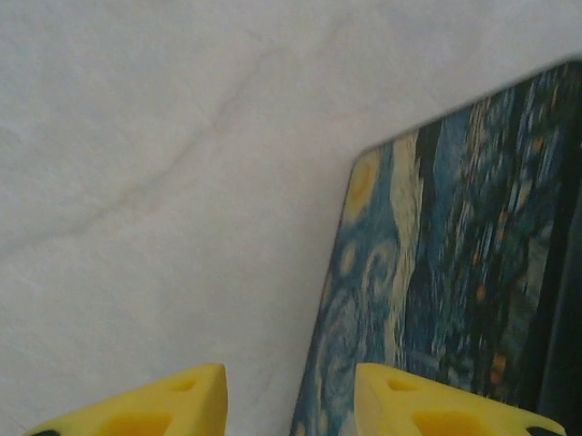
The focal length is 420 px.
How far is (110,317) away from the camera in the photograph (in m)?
0.255

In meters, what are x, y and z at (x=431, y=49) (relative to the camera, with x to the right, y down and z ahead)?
(0.102, -0.122, 0.309)

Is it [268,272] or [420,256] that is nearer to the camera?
[420,256]

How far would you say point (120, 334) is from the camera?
10.06 inches

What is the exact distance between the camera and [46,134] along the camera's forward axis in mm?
252

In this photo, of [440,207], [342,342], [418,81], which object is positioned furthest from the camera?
[418,81]

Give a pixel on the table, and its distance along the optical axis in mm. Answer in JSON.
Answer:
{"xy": [113, 128], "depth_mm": 260}

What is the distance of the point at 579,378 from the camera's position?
0.370 feet

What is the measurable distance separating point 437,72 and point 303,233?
155mm

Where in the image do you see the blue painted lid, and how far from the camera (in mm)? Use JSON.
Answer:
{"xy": [445, 269], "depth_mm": 160}

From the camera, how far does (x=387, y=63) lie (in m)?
0.301

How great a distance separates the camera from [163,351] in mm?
260

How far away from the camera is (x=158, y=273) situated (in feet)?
0.860

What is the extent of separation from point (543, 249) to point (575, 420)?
0.046 meters

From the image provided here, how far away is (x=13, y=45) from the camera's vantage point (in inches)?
9.86

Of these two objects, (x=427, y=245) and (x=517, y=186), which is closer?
(x=517, y=186)

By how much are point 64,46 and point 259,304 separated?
0.200 m

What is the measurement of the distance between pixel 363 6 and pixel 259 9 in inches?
2.94

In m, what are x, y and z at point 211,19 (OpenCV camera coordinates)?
(-0.052, -0.129, 0.276)
